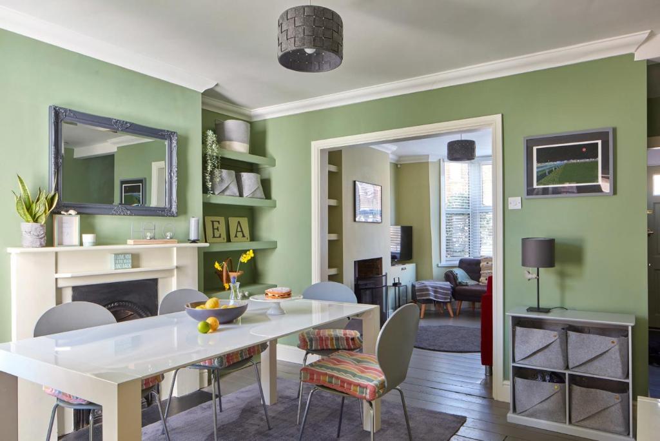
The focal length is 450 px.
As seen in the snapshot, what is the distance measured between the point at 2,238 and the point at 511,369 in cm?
334

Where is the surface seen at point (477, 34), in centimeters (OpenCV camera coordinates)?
(98, -124, 300)

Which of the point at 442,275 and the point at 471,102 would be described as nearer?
the point at 471,102

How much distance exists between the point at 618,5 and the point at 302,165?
2873 millimetres

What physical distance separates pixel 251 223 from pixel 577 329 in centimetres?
326

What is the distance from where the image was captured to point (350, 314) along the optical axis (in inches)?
100

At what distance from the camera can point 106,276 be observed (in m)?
3.14

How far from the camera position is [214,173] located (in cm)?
418

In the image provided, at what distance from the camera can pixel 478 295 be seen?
653cm

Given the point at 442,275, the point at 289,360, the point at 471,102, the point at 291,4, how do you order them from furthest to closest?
1. the point at 442,275
2. the point at 289,360
3. the point at 471,102
4. the point at 291,4

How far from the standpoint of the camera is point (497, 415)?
3143 mm

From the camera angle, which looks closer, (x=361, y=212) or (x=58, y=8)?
(x=58, y=8)

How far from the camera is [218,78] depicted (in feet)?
12.6

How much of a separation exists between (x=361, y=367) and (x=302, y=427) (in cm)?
48

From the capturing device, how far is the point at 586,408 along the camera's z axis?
281 centimetres

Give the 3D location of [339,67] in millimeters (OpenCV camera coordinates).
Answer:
(79, -1210, 3566)

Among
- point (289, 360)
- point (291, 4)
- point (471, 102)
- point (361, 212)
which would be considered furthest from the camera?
point (361, 212)

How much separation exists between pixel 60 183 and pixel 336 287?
197cm

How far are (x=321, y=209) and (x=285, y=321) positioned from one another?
7.52ft

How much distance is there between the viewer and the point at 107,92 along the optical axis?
3.24m

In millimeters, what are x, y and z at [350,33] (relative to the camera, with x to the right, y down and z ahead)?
(139, -1236, 2986)

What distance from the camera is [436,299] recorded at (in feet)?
22.0

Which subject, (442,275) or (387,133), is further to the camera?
(442,275)
